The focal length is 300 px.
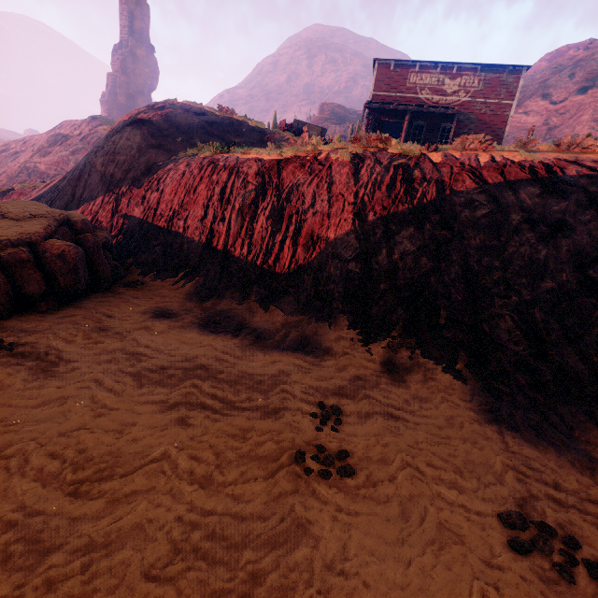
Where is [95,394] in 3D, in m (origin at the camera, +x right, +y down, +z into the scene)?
(-2.74, 1.29, 4.03)

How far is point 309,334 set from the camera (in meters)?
6.88

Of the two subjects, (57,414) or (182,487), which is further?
(57,414)

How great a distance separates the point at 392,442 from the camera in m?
3.98

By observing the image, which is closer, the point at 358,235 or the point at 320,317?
the point at 320,317

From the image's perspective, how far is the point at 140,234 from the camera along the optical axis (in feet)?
36.6

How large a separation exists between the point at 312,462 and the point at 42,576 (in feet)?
7.73

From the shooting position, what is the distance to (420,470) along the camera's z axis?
11.8 feet

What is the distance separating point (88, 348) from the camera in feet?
17.0

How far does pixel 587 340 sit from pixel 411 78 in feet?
77.0

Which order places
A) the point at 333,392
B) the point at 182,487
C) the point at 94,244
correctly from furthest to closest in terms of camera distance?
the point at 94,244
the point at 333,392
the point at 182,487

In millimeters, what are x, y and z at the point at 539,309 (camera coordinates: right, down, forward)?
(5174, 231, 6430)

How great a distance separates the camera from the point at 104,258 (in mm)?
8180

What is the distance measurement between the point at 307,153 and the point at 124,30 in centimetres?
8339

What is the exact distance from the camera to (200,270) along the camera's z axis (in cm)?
947

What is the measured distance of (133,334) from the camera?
19.4ft

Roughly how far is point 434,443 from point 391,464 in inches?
34.8

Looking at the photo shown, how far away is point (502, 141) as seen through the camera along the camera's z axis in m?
21.5

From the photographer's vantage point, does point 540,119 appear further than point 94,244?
Yes

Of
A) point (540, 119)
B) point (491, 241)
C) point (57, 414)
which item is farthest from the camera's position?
point (540, 119)

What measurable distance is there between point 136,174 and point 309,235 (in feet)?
32.2

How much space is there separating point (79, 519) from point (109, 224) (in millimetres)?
12637

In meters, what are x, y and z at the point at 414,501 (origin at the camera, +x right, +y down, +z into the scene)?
(1.22, 2.15, 3.17)
